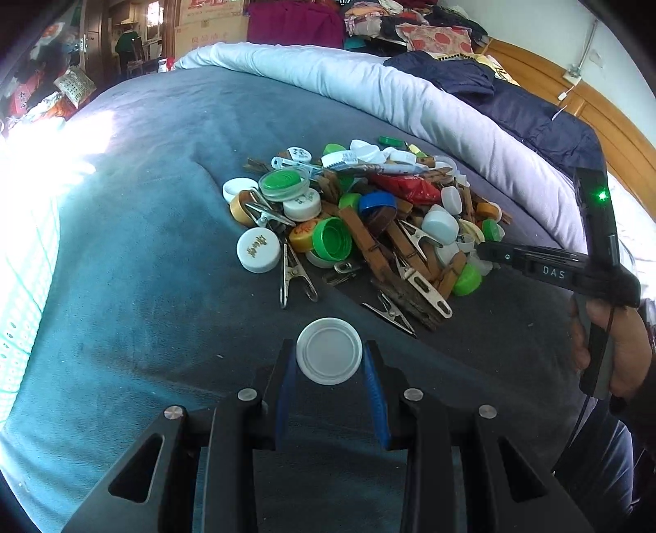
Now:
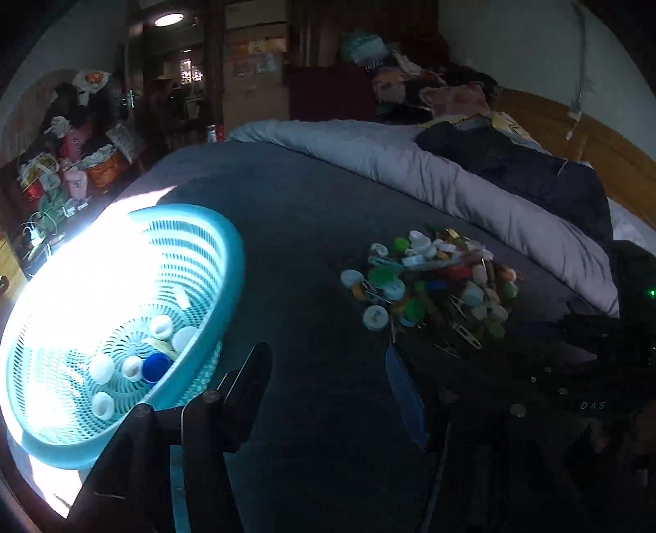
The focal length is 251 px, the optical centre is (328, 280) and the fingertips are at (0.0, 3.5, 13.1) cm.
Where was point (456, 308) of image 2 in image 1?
[412, 244]
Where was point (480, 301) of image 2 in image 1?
[452, 236]
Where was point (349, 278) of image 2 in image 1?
[235, 189]
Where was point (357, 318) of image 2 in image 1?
[230, 250]
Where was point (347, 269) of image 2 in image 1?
[236, 178]
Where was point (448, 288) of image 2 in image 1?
[398, 208]
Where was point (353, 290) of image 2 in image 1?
[232, 205]
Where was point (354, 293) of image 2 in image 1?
[233, 210]
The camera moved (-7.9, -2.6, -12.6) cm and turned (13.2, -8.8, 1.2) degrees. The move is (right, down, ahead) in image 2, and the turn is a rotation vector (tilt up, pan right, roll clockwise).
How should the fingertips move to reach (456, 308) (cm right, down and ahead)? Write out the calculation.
Match in image 1: (412, 244)
Lens distortion: too large to triangulate
Depth ≈ 31.0 cm
Right of the camera ≈ 17.5 cm
Down from the camera ≈ 3.9 cm
Offset = (right, down, depth) - fingertips = (17.5, 3.9, 31.0) - (0.0, 3.5, 13.1) = (17.5, 0.4, 17.9) cm
Between the fingers? no
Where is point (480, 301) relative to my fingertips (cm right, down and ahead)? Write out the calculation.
Match in image 1: (452, 236)
Lens distortion: too large to triangulate
Depth ≈ 29.4 cm
Right of the camera ≈ 20.6 cm
Down from the camera ≈ 2.9 cm
Offset = (right, down, depth) - fingertips = (20.6, 2.9, 29.4) - (0.0, 3.5, 13.1) = (20.6, -0.6, 16.3) cm
Between the fingers? no
